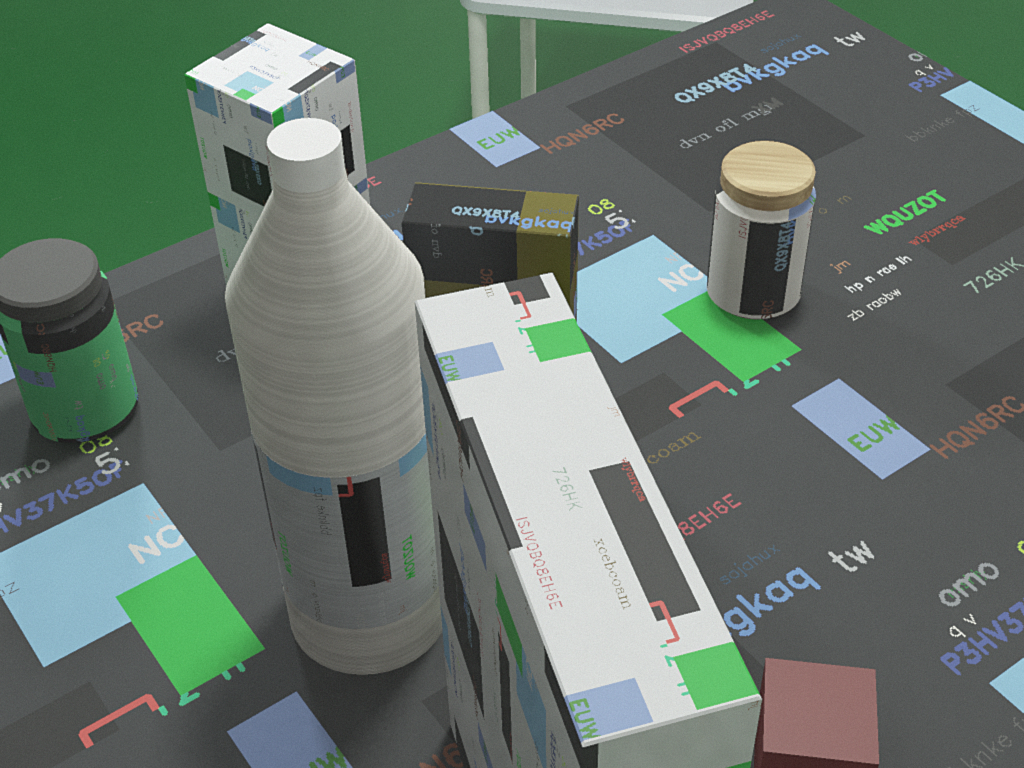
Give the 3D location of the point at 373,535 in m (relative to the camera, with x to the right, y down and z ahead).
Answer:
(-0.067, 0.073, 0.711)

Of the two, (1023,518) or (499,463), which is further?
(1023,518)

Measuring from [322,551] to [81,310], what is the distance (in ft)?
0.787

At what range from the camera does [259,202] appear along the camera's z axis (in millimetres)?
900

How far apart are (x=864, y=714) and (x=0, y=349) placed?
0.603 metres

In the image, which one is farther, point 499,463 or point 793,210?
point 793,210

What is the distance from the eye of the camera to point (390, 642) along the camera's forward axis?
0.772 meters

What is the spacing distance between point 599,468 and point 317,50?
473 mm

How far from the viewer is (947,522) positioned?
2.806 feet

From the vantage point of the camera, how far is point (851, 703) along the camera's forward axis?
70.6 cm

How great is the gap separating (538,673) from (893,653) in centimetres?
38.0

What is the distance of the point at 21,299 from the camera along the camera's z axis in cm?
83.6

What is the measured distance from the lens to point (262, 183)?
88.6 centimetres

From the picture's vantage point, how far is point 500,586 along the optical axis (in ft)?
1.661

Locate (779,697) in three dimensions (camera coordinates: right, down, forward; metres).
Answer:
(0.128, 0.150, 0.709)

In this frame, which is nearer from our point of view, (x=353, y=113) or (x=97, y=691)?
(x=97, y=691)

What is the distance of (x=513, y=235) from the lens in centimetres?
79.3
